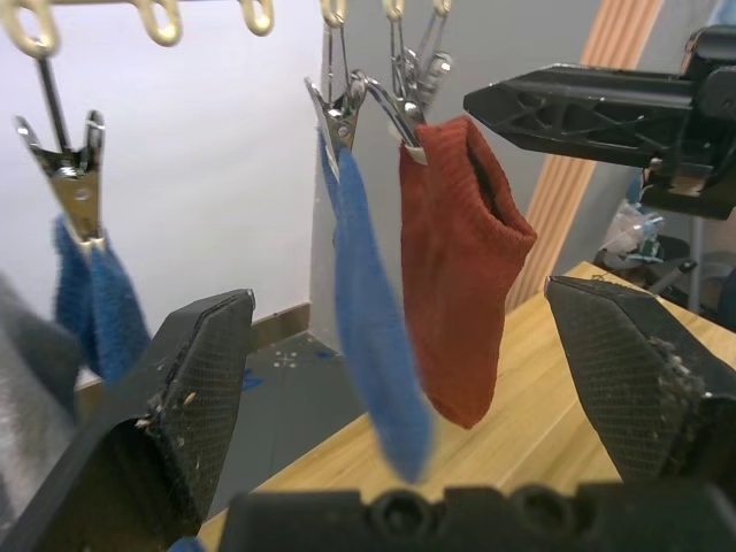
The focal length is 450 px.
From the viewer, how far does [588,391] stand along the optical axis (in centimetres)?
9.0

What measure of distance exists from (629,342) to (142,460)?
0.260ft

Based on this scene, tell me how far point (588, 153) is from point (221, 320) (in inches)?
6.03

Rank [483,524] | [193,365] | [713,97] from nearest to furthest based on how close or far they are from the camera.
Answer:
[483,524] → [193,365] → [713,97]

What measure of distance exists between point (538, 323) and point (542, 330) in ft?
0.035

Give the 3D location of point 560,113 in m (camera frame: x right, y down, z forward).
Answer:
(0.073, -0.060, 0.169)

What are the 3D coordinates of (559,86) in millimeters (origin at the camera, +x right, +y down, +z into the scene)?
(71, -69, 165)

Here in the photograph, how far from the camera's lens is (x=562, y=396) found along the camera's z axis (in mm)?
408

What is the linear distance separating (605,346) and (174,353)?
7.6cm

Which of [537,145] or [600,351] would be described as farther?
[537,145]

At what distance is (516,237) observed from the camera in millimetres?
165

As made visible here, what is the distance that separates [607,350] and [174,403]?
0.245 feet

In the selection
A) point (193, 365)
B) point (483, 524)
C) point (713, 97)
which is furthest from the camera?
point (713, 97)

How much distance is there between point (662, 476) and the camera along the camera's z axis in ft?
0.226

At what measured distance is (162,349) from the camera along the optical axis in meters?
0.073

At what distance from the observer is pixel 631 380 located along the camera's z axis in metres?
0.075

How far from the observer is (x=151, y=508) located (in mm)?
66

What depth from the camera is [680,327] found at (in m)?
0.074

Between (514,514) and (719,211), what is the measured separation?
16.6 cm

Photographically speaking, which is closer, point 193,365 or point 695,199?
point 193,365

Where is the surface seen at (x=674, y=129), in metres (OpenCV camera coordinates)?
(0.106, -0.050, 0.154)

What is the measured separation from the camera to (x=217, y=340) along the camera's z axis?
0.084 metres
